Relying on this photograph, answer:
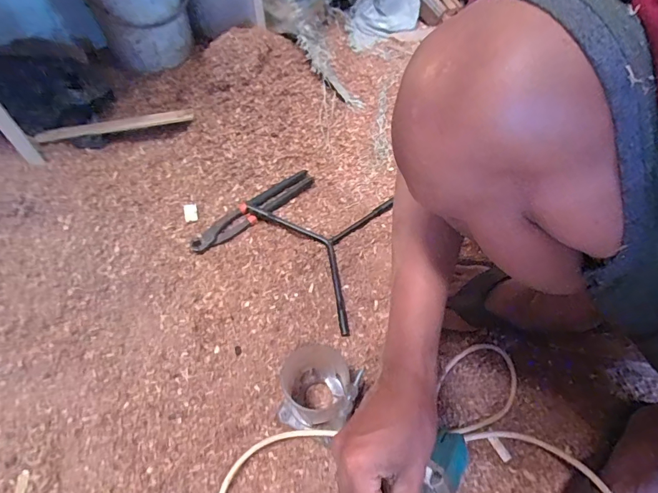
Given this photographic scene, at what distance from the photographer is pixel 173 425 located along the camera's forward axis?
47.9cm

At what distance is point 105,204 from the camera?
62.0cm

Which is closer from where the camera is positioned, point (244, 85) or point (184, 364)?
point (184, 364)

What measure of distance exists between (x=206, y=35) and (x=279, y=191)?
44.2cm

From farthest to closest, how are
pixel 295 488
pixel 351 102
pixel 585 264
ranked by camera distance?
pixel 351 102
pixel 295 488
pixel 585 264

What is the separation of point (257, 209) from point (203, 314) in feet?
0.592

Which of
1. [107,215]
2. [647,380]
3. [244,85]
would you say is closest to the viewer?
[647,380]

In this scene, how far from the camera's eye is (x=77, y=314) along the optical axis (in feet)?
1.757

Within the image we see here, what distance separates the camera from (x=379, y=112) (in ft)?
2.576

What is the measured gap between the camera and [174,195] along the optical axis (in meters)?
0.670

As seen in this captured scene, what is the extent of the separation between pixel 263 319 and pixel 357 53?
2.142ft

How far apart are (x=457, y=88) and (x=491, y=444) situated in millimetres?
435

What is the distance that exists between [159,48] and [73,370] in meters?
0.647

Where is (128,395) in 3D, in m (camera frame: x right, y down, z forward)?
(-0.253, 0.189, 0.502)

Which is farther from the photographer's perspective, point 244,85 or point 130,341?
point 244,85

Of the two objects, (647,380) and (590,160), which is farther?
(647,380)

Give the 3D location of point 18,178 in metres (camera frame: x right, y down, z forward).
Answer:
(-0.454, -0.100, 0.579)

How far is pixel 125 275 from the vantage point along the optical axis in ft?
1.879

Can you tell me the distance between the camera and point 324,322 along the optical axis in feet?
1.801

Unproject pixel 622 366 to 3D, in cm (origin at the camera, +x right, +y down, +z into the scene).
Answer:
(38.5, 15.7, 52.1)

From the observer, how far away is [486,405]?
0.489m

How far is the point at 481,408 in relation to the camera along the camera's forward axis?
48.7 cm

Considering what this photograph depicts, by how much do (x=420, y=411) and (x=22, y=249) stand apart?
0.568m
